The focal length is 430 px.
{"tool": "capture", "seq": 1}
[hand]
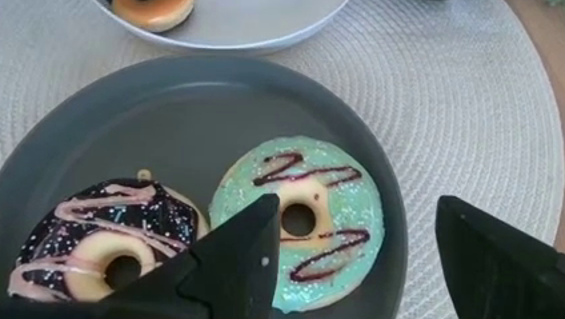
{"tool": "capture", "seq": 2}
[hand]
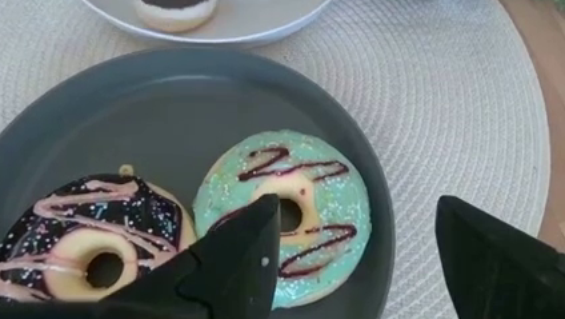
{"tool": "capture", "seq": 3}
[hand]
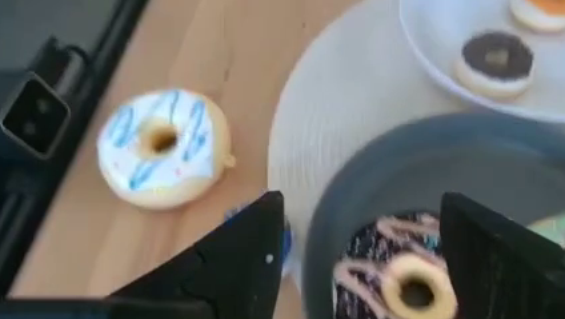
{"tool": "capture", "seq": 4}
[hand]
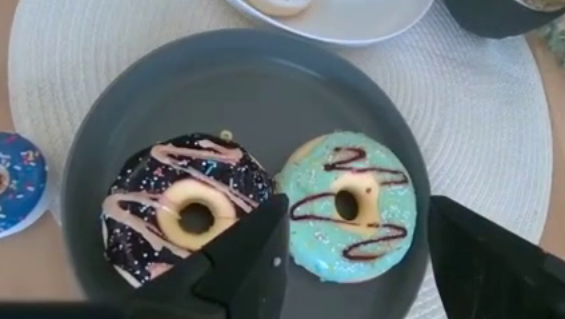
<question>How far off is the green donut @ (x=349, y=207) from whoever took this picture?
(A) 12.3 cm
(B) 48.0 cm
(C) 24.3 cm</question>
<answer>(C)</answer>
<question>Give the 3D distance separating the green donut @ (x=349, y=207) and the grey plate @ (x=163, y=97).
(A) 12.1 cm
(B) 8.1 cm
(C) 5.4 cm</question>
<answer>(A)</answer>
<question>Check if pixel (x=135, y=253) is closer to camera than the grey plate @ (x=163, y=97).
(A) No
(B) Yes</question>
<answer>(B)</answer>
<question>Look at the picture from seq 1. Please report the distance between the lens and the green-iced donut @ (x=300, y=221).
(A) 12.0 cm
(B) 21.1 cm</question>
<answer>(B)</answer>
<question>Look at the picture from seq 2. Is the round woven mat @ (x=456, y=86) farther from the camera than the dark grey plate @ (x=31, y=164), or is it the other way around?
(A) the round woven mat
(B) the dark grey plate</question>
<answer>(A)</answer>
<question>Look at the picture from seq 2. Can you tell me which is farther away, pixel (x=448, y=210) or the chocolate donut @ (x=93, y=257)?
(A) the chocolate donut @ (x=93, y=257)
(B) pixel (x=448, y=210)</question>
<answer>(A)</answer>
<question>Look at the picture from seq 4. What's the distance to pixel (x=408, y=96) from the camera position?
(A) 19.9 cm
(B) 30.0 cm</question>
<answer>(B)</answer>
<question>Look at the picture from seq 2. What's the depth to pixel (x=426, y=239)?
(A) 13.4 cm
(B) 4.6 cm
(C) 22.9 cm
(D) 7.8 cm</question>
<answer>(C)</answer>
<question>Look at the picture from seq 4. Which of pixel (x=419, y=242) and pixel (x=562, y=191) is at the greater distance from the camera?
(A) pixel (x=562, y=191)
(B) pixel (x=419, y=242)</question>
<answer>(A)</answer>
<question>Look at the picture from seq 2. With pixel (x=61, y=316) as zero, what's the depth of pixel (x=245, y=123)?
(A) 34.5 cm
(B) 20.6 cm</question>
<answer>(B)</answer>
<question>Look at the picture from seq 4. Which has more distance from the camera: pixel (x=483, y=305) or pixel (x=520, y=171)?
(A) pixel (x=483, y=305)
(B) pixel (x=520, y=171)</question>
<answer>(B)</answer>
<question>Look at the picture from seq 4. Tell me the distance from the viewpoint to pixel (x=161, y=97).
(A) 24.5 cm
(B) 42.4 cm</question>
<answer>(A)</answer>
